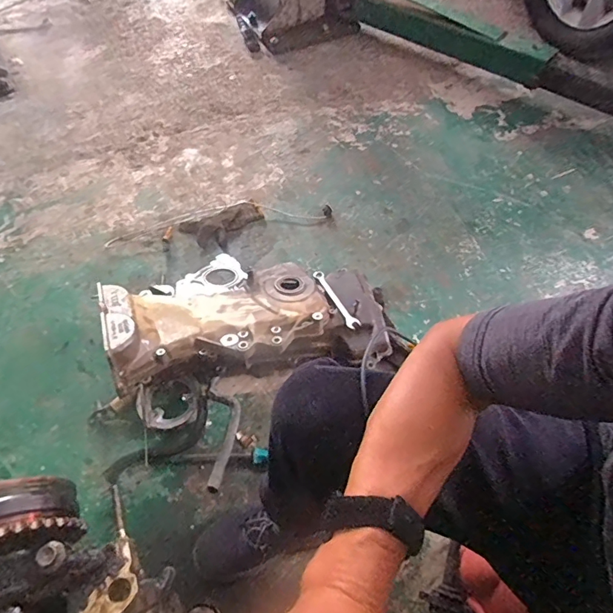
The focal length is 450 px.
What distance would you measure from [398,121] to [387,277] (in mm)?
552

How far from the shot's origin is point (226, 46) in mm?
1465

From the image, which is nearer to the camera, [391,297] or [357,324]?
[357,324]

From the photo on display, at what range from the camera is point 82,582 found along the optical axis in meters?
0.271

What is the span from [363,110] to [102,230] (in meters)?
0.801

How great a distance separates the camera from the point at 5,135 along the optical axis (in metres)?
1.228

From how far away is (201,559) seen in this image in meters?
0.688

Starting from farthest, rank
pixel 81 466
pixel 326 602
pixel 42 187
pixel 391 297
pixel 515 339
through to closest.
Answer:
pixel 42 187, pixel 391 297, pixel 81 466, pixel 515 339, pixel 326 602

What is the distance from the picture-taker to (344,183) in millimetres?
1143

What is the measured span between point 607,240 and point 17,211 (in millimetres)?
1398

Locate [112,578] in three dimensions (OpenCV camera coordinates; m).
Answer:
(-0.119, 0.167, 0.278)

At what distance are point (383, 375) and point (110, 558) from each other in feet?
2.129

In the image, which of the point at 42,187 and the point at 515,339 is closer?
the point at 515,339

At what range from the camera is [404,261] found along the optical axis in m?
1.022

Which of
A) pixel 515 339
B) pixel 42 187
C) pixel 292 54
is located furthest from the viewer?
pixel 292 54

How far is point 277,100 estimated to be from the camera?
1295 millimetres

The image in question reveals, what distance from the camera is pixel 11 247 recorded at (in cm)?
103.3

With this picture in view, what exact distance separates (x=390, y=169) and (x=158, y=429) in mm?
844

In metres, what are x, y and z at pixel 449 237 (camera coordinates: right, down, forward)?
(0.337, -0.162, 1.070)

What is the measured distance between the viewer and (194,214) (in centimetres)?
106.4

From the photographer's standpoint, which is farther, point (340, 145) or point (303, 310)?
point (340, 145)

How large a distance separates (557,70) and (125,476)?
142.5 centimetres

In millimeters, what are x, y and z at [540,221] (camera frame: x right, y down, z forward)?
(559, -203, 1082)
